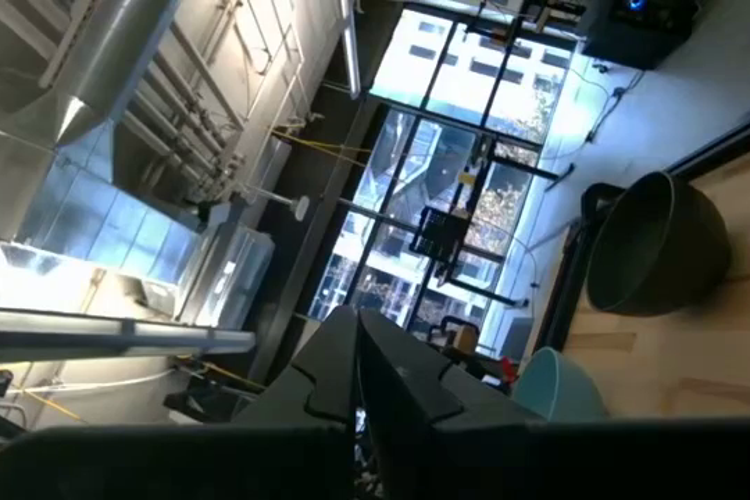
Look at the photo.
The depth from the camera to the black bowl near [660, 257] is 381 millimetres.
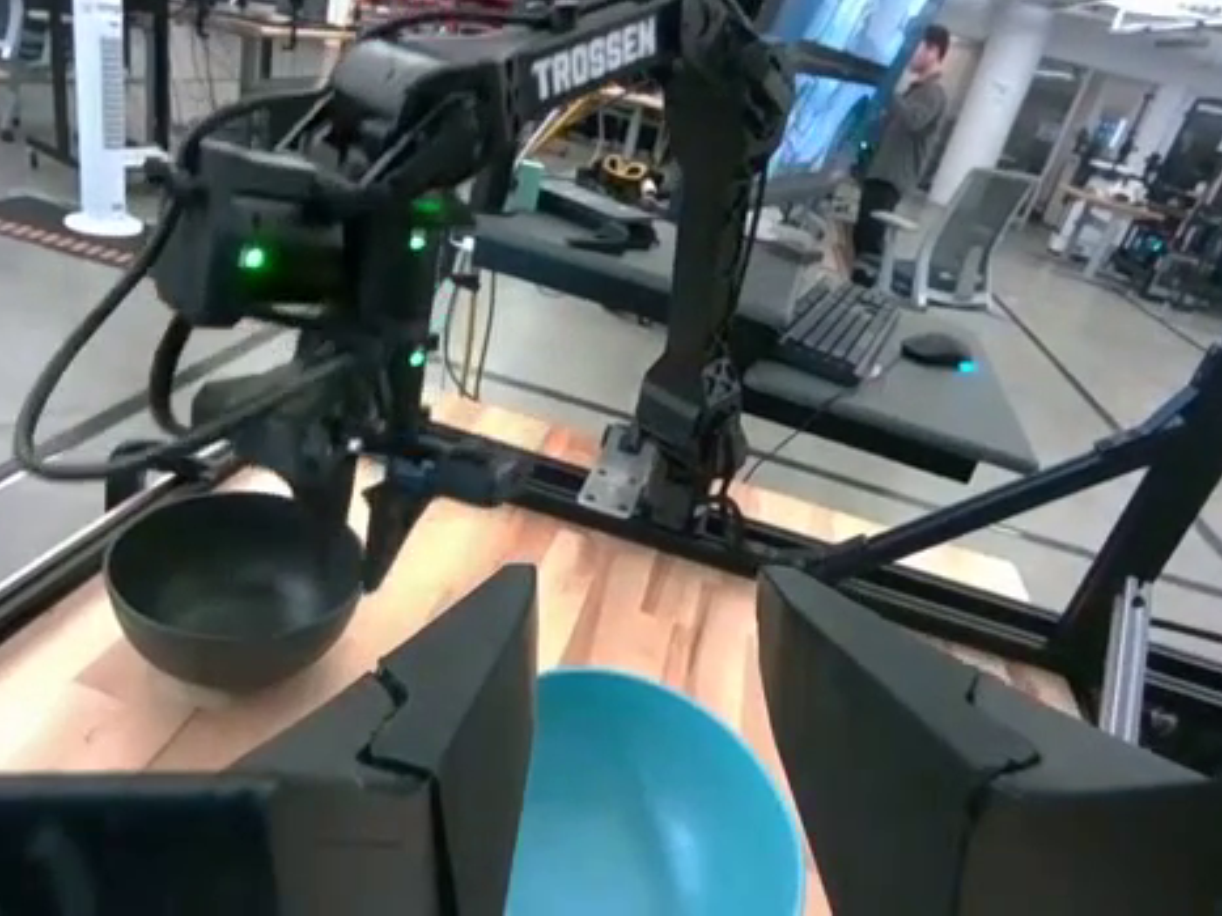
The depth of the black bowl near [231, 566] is 570 millimetres.
